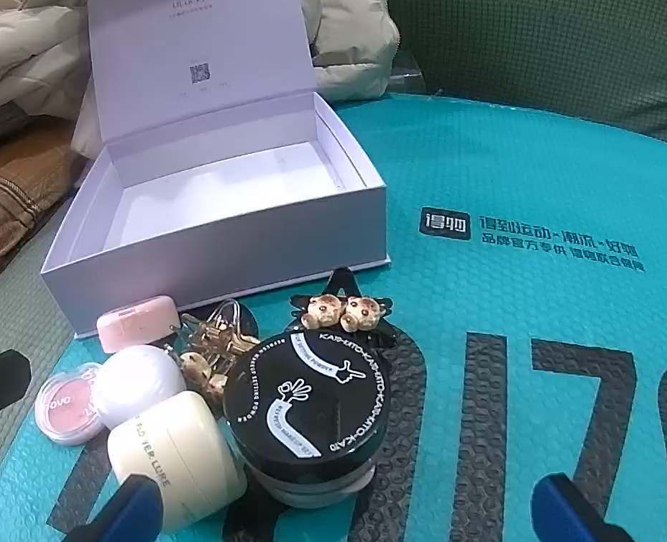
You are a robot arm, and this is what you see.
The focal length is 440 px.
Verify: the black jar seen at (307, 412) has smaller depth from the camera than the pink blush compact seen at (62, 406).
Yes
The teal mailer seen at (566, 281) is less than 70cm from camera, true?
Yes
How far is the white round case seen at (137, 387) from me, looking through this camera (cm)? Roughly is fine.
Approx. 19cm
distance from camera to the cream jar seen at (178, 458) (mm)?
Approx. 151mm
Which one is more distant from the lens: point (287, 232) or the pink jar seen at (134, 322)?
Point (287, 232)
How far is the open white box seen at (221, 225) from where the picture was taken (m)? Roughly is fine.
Approx. 0.25m
